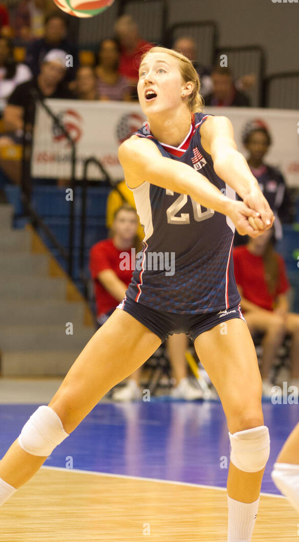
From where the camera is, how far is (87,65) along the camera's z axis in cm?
1397

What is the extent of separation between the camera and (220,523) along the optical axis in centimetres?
491

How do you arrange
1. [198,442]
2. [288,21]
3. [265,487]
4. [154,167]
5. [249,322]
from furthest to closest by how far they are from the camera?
1. [288,21]
2. [249,322]
3. [198,442]
4. [265,487]
5. [154,167]

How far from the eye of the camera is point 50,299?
1209cm

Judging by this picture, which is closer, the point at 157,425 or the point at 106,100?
the point at 157,425

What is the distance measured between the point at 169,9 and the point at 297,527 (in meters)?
12.7

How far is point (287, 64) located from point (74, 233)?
487 cm

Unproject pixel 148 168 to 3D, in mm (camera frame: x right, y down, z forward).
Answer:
(-3, -343, 3640)

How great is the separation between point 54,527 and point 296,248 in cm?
920

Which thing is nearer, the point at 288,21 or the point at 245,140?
the point at 245,140

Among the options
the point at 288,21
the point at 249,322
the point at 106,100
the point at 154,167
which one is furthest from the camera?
the point at 288,21

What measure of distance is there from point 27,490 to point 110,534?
1207mm

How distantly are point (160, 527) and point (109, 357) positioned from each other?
4.13 ft

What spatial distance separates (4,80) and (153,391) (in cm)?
464

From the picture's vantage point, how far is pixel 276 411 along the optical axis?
942 cm

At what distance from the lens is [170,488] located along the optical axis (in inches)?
228

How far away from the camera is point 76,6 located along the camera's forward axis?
6028 mm

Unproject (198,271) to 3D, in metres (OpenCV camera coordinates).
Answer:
(0.18, 0.00, 3.91)

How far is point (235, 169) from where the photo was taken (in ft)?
11.2

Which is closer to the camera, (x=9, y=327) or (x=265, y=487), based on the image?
(x=265, y=487)

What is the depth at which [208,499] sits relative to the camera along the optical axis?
18.0ft

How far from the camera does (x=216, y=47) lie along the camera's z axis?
591 inches

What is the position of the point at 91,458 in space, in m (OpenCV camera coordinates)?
(-0.36, 1.18, 6.77)
